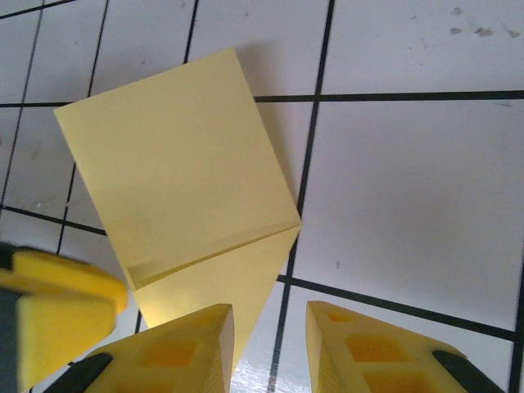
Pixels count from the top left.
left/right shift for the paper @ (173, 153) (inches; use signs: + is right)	-1.9
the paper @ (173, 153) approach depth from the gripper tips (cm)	9.6
